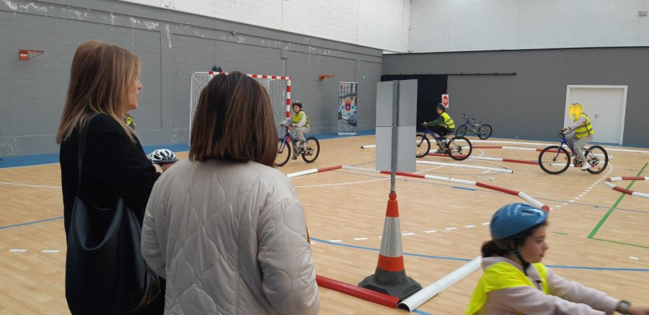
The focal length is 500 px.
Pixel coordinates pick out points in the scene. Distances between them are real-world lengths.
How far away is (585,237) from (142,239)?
17.1 ft

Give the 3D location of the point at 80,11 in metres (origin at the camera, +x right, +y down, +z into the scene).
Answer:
(-5.51, -3.29, 11.25)

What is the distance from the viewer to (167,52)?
43.7ft

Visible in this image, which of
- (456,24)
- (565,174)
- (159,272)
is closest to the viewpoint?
(159,272)

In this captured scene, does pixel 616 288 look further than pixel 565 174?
No

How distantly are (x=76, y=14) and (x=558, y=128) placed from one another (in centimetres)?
1652

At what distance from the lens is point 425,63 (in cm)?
2133

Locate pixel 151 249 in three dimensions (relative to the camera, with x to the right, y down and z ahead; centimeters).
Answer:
(-54, 28, 154)

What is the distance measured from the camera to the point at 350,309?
344 cm

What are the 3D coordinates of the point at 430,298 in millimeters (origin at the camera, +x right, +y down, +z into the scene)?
(773, 1027, 3619)

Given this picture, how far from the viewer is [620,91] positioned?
17.7 meters

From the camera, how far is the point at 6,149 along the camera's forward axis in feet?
34.2

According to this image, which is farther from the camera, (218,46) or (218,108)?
(218,46)

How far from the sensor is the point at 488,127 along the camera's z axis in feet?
64.9

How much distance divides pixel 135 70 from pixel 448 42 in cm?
2138

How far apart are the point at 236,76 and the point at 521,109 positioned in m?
19.8

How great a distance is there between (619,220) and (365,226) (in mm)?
3310

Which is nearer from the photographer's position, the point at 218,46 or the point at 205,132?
the point at 205,132

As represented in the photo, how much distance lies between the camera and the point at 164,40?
13.2m

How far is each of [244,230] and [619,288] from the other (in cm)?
369

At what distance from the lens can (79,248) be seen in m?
1.53

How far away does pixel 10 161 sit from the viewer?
1005cm

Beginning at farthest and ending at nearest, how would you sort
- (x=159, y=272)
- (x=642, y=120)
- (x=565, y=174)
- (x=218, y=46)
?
(x=642, y=120)
(x=218, y=46)
(x=565, y=174)
(x=159, y=272)
